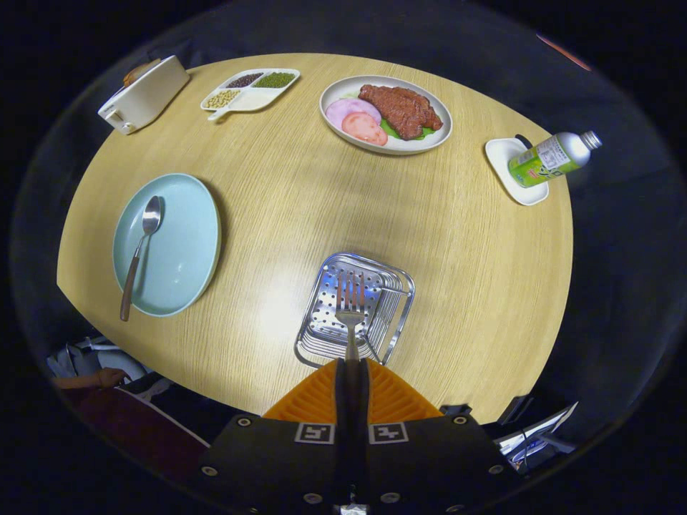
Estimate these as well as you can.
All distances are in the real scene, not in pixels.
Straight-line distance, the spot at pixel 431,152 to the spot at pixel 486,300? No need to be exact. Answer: 25 cm
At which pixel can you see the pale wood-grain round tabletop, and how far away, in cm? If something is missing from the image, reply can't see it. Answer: 461,242, 28 cm
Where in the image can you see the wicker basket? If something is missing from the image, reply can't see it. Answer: can't see it
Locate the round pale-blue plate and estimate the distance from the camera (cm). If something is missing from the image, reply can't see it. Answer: 185,242, 25 cm
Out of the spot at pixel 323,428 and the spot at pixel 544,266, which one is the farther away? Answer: the spot at pixel 544,266
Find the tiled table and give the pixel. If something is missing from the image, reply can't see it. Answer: can't see it
